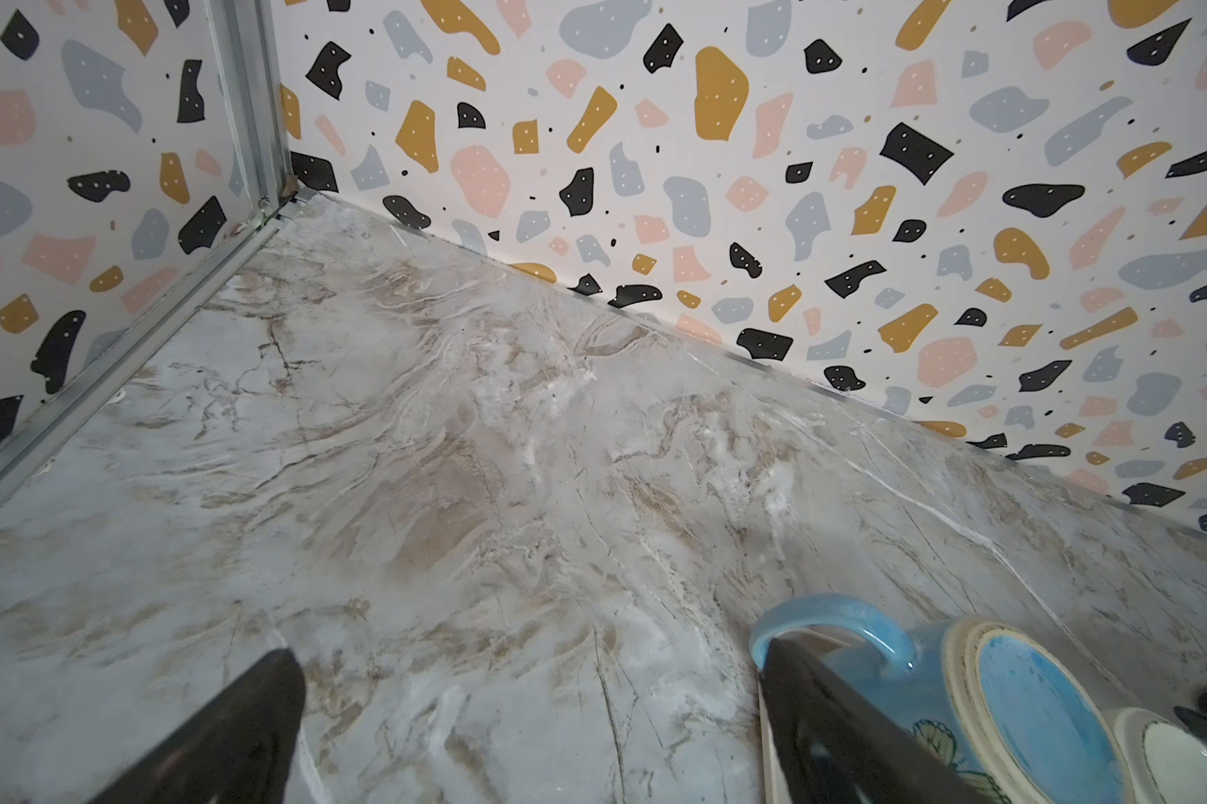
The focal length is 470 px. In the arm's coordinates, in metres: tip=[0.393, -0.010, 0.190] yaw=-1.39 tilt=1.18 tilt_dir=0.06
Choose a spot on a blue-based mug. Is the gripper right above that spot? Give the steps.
Blue-based mug: at (971, 687)
Where the gripper would land: (437, 756)
Error right in the image ≈ 0.206 m
Error up in the image ≈ 0.016 m
Image right, in the arm's axes = (cos(yaw), sin(yaw)) = (cos(-1.39), sin(-1.39)) = (0.180, -0.984)
Image up, in the arm's axes = (-sin(yaw), cos(yaw)) = (0.984, 0.180)
Move = error right × image right + error up × image up = 0.206 × (0.180, -0.984) + 0.016 × (0.984, 0.180) = (0.053, -0.200) m
New position = tip + move = (0.393, -0.010) + (0.053, -0.200) = (0.446, -0.210) m
Distance to move = √(0.053² + (-0.200)²) = 0.207 m
Lined up (within 0.02 m)? 0.207 ≥ 0.02, so no
